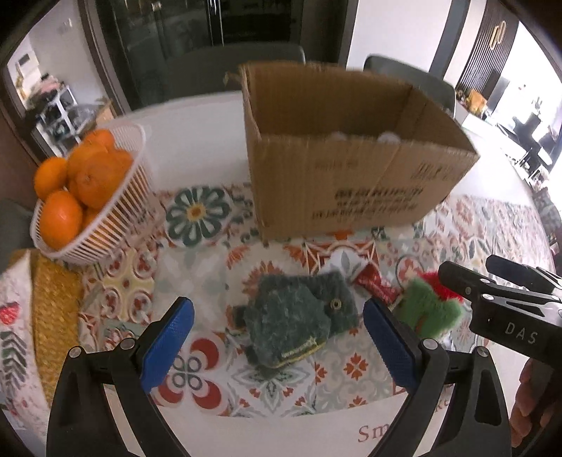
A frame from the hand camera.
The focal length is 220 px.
the point at <373, 280> depth from viewpoint: 22.1 centimetres
less depth (the point at <216, 278> vs the point at <262, 203>): The point at <262, 203>
the point at <255, 301> distance to camera: 19.9 centimetres
depth reading for the point at <278, 192>: 16.8 centimetres
viewer distance to the point at <142, 232>: 25.9 centimetres
the point at <278, 192> / the point at <196, 150> distance: 23.8 centimetres
